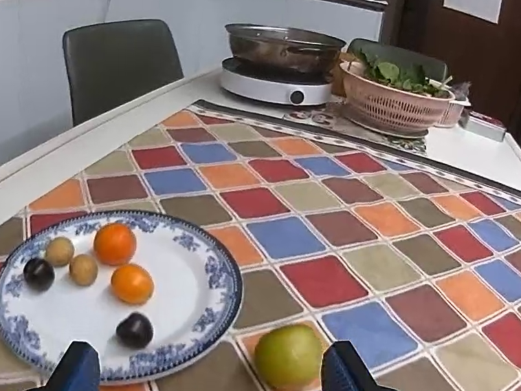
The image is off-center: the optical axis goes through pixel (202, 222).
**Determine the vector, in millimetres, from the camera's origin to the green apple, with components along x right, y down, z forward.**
52, 80, 271

